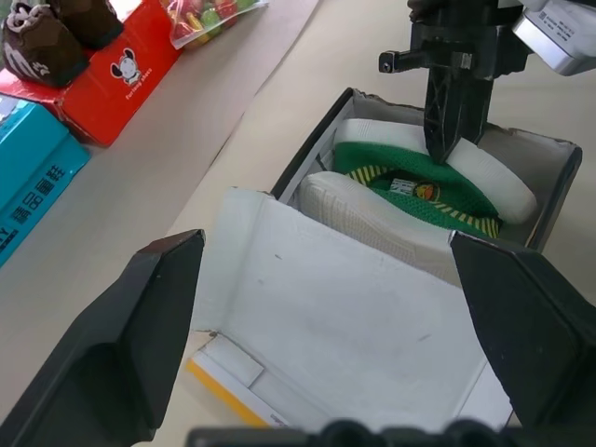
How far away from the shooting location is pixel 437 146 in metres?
0.242

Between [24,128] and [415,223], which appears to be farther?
[24,128]

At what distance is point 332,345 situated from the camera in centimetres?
22.8

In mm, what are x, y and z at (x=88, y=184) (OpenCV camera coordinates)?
(-253, -48, 440)

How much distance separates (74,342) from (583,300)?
88mm

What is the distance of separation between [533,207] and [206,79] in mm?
386

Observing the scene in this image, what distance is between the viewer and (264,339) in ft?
0.814

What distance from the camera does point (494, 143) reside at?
0.799 ft

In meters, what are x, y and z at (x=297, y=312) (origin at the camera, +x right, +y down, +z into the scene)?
(0.000, 0.057, 0.238)

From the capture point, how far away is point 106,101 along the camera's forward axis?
1.505ft

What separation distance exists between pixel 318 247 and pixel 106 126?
374 millimetres

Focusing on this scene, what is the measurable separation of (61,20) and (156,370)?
0.490 meters

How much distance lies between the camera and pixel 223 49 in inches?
18.73

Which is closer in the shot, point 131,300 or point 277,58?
point 131,300

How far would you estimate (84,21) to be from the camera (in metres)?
0.413

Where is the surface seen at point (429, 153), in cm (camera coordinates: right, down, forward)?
(9.0, -4.9, 25.0)

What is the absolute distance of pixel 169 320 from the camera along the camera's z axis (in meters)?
0.074

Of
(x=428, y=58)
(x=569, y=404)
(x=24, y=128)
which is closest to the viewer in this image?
(x=569, y=404)

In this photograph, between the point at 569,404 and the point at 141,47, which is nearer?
the point at 569,404

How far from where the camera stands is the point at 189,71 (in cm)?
47.7

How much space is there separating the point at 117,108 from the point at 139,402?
0.491 metres

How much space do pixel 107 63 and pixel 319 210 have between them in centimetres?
36.5

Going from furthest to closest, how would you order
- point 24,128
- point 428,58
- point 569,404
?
point 24,128 → point 428,58 → point 569,404
